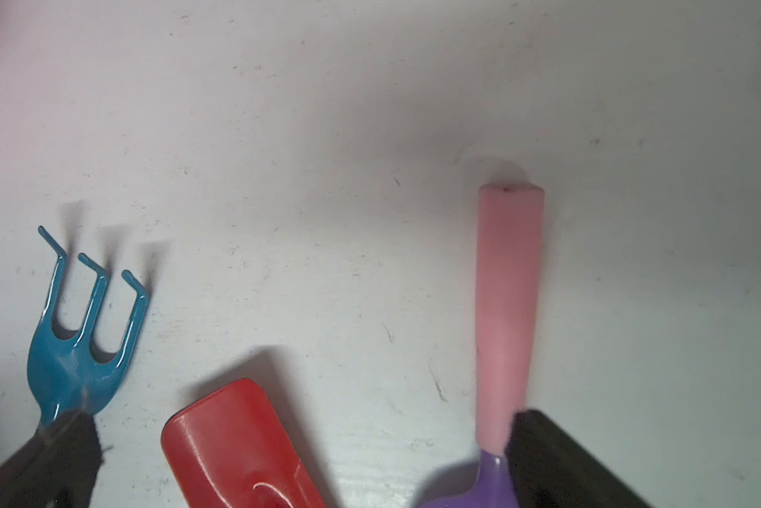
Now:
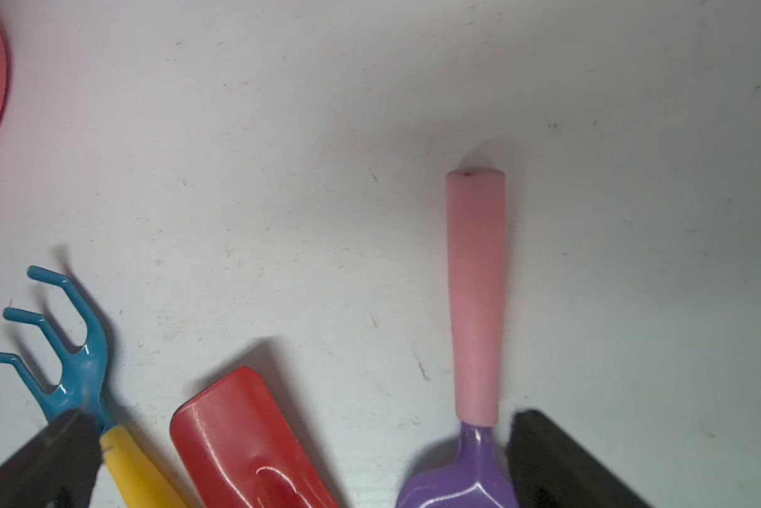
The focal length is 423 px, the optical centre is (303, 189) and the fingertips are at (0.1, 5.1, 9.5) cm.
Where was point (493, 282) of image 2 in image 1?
[524, 306]
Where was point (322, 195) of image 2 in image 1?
[339, 196]
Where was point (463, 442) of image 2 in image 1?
[482, 470]
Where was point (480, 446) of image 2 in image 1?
[498, 474]
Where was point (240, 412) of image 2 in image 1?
[238, 424]
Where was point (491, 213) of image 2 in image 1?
[528, 232]
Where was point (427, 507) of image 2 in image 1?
out of view
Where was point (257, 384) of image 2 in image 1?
[257, 396]
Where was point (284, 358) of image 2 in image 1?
[289, 368]
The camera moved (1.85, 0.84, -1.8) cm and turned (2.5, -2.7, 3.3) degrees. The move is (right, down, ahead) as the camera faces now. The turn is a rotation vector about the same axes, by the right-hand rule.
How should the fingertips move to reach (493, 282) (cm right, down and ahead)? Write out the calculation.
In image 1: (524, 306)
Lens distortion: small
With the camera's turn undone = (524, 306) rotated by (-2.5, 2.7, -3.3) degrees = (560, 315)
Parallax in x = 560 − 493 = 67 px
Pixels from centre = 560 − 303 = 257 px
Depth = (focal length × move right − pixels from centre × move ahead) / parallax = (423 × 1.85 − 257 × (-1.8)) / 67 = (782.55 − (-462.6)) / 67 = 1245.15 / 67 = 18.6 cm
Right of the camera ≈ 8.4 cm
Down from the camera ≈ 3.8 cm
From the fingertips = (right, down, depth) − fingertips = (8.4, 3.8, 18.6) − (0.1, 5.1, 9.5) = (8.3, -1.3, 9.1) cm
Would the fingertips close on that exact spot? no
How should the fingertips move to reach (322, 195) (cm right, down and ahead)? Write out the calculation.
In image 1: (339, 196)
Lens distortion: small
With the camera's turn undone = (339, 196) rotated by (-2.5, 2.7, -3.3) degrees = (360, 212)
Parallax in x = 360 − 322 = 38 px
Pixels from centre = 360 − 303 = 57 px
Depth = (focal length × move right − pixels from centre × move ahead) / parallax = (423 × 1.85 − 57 × (-1.8)) / 38 = (782.55 − (-102.6)) / 38 = 885.15 / 38 = 23.3 cm
Right of the camera = (x − centre x) × depth / focal length = (322 − 303) × 23.3 / 423 = 1.0 cm
Down from the camera = (y − centre y) × depth / focal length = (195 − 189) × 23.3 / 423 = 0.3 cm
From the fingertips = (right, down, depth) − fingertips = (1.0, 0.3, 23.3) − (0.1, 5.1, 9.5) = (0.9, -4.8, 13.8) cm
Would the fingertips close on that exact spot? no
